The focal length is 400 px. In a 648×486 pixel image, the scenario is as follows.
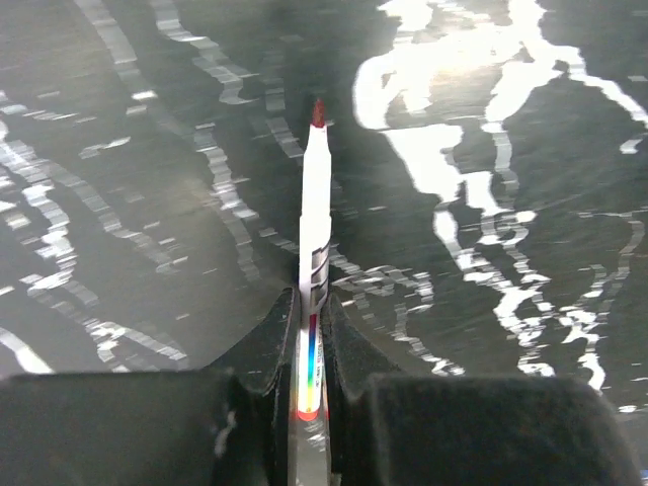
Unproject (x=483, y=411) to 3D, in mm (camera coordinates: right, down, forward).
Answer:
(13, 13, 32)

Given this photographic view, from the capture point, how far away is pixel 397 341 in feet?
0.562

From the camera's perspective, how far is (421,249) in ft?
0.469

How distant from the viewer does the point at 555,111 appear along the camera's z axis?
0.375ft

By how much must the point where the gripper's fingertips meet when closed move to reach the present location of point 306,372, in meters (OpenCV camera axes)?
(-0.002, 0.029, 0.002)

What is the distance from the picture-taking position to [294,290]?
14.6 cm

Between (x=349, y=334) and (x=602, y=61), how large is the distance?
0.100 m

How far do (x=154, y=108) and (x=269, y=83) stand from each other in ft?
0.115

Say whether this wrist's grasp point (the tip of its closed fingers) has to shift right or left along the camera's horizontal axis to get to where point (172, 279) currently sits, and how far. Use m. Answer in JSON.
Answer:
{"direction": "left", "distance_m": 0.054}

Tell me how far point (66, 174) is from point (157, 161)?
0.031 meters

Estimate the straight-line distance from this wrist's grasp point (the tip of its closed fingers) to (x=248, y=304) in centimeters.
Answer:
2.8

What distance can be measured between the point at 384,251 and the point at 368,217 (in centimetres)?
1.6

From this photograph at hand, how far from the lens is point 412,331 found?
0.549ft

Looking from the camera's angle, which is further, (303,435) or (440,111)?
(303,435)

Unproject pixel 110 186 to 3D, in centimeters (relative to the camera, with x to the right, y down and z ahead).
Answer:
(-6.8, -1.9, 13.0)

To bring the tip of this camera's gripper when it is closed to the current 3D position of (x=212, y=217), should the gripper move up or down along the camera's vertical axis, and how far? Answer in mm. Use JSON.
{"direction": "up", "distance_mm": 29}

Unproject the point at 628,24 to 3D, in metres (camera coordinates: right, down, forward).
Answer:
(0.080, -0.057, 0.101)

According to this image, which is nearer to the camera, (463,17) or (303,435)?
(463,17)

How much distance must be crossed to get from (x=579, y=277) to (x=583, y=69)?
0.079 m

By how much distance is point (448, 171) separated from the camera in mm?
126

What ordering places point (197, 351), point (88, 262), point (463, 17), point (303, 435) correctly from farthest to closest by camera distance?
point (303, 435), point (197, 351), point (88, 262), point (463, 17)

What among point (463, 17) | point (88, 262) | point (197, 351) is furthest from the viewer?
point (197, 351)

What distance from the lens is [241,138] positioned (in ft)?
0.394

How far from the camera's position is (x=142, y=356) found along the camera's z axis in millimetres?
179

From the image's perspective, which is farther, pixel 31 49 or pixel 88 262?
pixel 88 262

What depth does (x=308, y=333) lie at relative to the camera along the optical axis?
0.482ft

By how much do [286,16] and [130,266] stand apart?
103 millimetres
